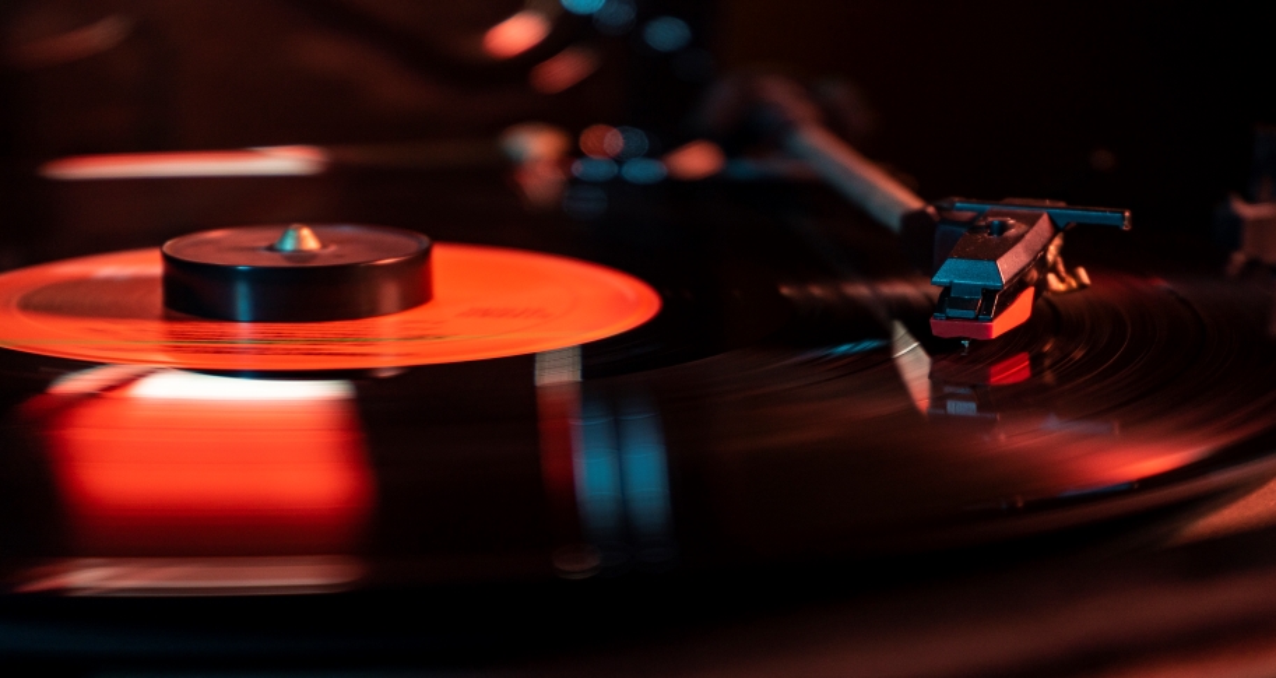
The range from the camera to the black plastic puck is 0.306 metres.
From the viewpoint of this photo, the surface at x=1036, y=513 is 0.200 metres away.
The depth of the surface at x=1188, y=516 is 0.216 metres.
In this image, the depth of the surface at x=519, y=559 is roughly 0.186 metres.
Relative to the camera, the surface at x=830, y=573 sits at a depth of 0.192 metres.
